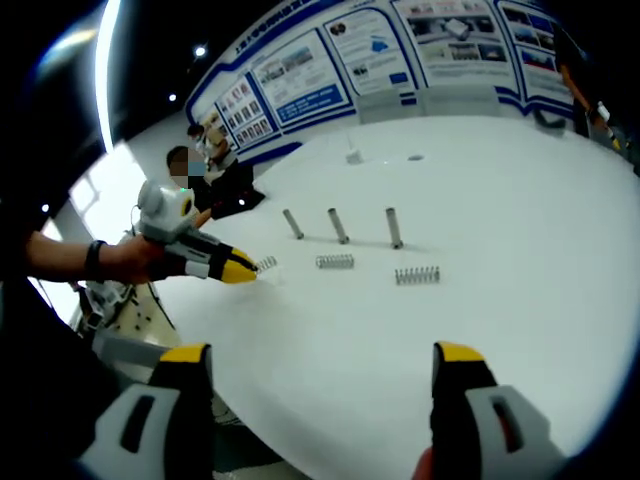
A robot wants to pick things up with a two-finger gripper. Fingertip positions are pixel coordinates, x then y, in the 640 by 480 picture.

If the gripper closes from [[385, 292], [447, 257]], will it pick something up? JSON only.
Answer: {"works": false, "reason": "slips"}

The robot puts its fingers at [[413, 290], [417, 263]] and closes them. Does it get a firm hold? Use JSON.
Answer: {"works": true}

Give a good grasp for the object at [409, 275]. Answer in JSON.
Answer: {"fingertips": [[383, 269], [454, 280]]}

